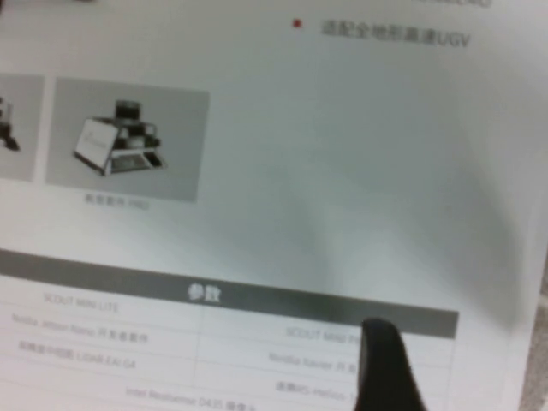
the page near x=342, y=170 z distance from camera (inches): 5.4
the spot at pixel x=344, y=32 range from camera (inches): 5.4
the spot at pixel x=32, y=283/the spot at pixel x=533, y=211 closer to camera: spot at pixel x=533, y=211
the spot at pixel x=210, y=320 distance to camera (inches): 5.8
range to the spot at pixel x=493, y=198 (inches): 5.2
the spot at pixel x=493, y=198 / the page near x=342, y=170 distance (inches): 1.5
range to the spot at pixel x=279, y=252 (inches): 5.6
